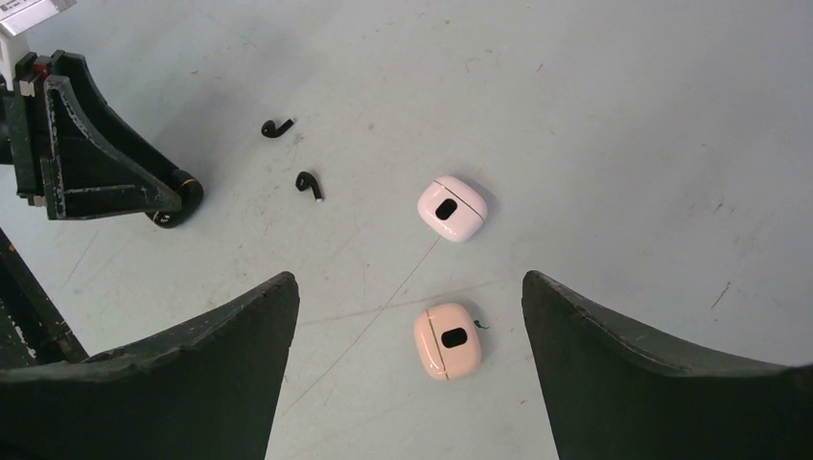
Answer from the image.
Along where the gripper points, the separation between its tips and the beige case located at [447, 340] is 1.8 inches.
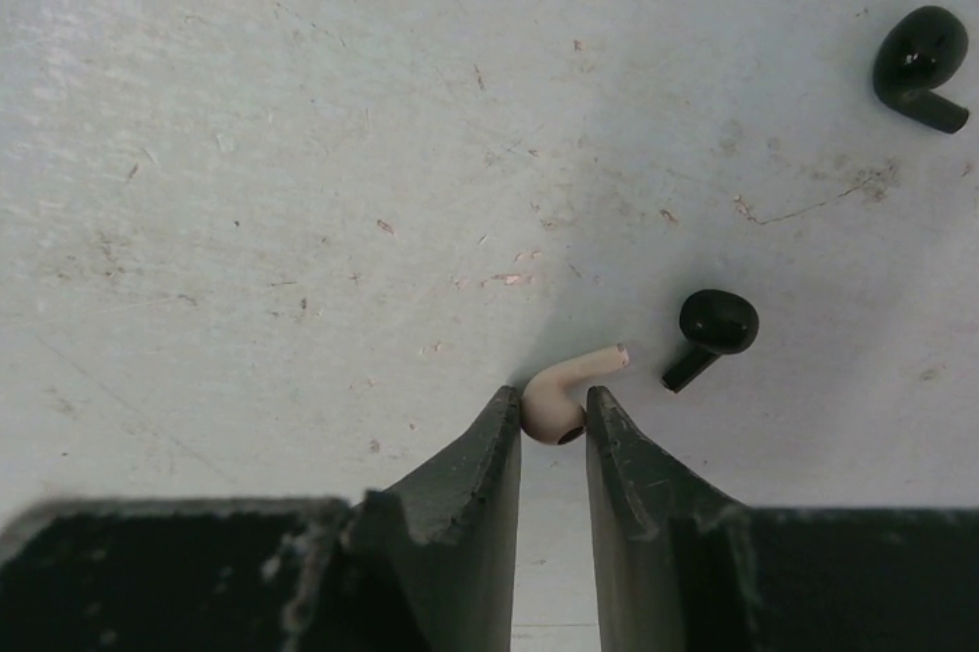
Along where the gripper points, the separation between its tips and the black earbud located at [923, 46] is 1.3 inches.
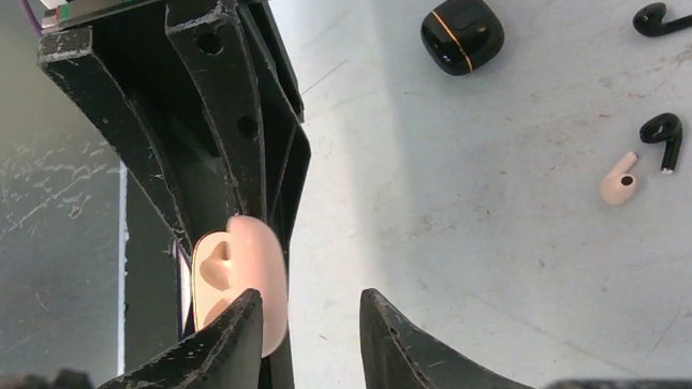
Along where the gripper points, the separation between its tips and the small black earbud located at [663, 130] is 4.7 inches.
